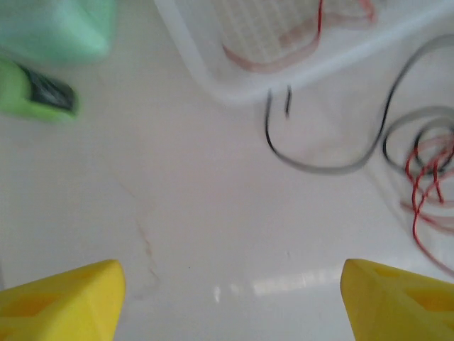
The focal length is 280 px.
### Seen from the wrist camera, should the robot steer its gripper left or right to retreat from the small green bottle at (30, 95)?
Right

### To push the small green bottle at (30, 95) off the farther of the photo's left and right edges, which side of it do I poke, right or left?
Left

